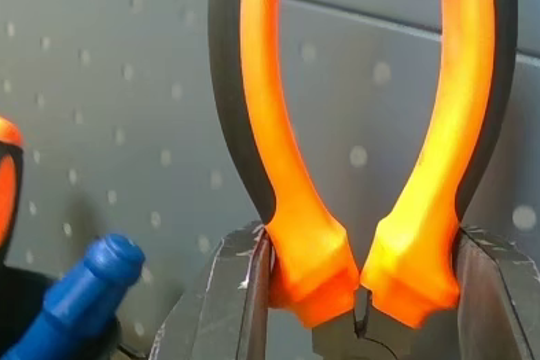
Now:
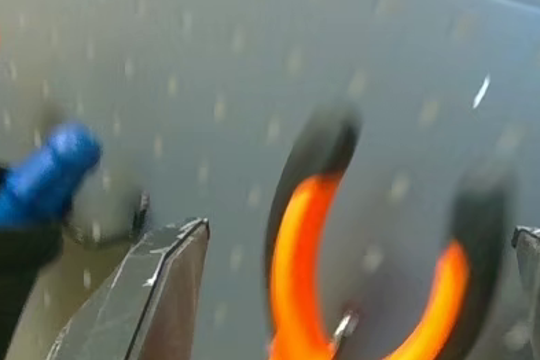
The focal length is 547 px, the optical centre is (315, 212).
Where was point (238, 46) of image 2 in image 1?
hidden
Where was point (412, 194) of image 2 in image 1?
hidden
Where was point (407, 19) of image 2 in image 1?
hidden
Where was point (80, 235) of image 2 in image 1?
[124, 332]
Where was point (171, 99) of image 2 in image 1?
[213, 186]
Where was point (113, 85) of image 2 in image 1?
[147, 171]
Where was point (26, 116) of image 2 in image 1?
[54, 201]
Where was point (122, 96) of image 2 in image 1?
[158, 183]
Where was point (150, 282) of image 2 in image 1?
on the gripper
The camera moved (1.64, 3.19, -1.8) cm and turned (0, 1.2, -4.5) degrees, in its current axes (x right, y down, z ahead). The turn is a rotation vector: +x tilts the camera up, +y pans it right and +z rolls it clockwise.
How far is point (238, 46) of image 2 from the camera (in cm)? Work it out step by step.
Match in image 1: hidden, so can't triangulate
Depth ≈ 19.2 cm
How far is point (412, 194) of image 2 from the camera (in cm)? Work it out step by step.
Match in image 1: hidden, so can't triangulate
Depth ≈ 16.6 cm
